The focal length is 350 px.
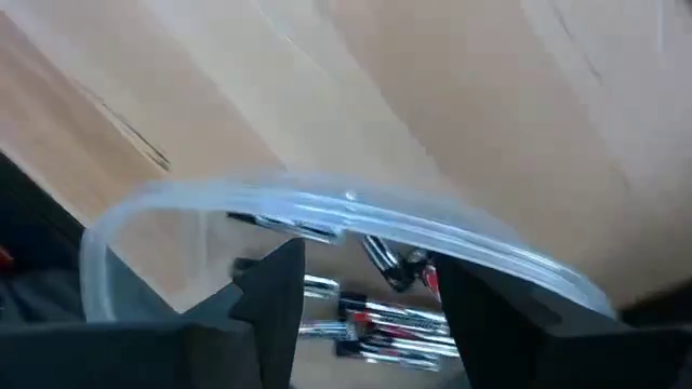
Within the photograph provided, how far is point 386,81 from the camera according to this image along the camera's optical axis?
11.2cm

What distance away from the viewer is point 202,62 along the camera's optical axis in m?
0.120

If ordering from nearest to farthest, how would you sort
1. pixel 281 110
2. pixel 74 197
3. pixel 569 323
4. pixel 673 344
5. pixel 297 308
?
pixel 673 344
pixel 569 323
pixel 297 308
pixel 281 110
pixel 74 197

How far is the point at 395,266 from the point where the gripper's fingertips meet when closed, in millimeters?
26

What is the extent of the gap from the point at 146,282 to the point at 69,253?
0.039 metres

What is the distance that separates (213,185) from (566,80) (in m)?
0.125

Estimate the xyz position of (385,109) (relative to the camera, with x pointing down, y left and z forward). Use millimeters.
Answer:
(-28, -13, 115)

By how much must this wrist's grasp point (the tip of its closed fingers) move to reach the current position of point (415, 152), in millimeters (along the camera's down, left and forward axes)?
(-33, -13, 10)

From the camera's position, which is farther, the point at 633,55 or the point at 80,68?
the point at 80,68

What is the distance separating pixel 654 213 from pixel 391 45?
99mm

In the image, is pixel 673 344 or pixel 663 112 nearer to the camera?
pixel 673 344

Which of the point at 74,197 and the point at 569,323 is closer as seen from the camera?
the point at 569,323

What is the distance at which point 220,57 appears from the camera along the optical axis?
0.387ft

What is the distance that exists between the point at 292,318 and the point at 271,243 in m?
0.057

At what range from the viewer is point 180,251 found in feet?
0.497

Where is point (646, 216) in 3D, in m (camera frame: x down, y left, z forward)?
(0.007, -0.097, 0.113)

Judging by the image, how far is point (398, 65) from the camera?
4.31 inches

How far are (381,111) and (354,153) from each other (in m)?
0.017

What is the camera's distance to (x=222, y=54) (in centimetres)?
11.8

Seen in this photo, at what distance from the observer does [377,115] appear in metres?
0.116

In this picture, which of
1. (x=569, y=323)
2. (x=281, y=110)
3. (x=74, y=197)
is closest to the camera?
(x=569, y=323)

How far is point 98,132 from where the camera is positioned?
0.449 feet

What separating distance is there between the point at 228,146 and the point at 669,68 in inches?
5.44

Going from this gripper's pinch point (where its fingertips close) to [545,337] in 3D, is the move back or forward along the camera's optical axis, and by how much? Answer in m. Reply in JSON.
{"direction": "back", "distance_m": 0.053}

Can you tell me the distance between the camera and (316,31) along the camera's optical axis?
4.33 inches

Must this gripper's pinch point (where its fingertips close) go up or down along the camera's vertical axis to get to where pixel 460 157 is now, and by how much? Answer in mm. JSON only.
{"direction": "up", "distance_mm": 31}

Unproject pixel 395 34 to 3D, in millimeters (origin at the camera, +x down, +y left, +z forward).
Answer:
(-49, -15, 106)
